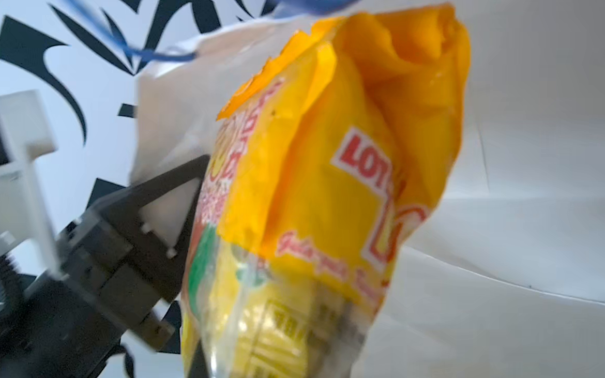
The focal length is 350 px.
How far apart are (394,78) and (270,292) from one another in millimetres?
54

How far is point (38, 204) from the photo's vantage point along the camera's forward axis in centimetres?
16.0

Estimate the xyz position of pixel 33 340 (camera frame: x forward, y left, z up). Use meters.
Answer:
(0.166, 0.142, -0.075)

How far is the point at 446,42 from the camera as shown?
0.09 metres

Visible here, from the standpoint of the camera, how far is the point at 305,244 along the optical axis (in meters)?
0.07

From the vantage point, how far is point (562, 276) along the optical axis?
296 mm

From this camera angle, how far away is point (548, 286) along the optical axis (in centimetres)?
30.1

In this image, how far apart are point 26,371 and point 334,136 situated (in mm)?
200

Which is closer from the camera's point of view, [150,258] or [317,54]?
[317,54]

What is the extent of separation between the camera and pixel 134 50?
0.51 meters

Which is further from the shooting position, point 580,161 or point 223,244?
point 580,161

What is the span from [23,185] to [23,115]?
0.109 feet

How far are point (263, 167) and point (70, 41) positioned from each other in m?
0.55

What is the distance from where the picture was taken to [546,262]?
306mm

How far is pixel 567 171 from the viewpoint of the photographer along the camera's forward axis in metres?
0.31

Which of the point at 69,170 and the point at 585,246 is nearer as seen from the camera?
the point at 585,246

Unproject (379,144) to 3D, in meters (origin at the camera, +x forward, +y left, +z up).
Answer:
(0.076, -0.015, 0.009)

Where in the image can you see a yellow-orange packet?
(342, 189)
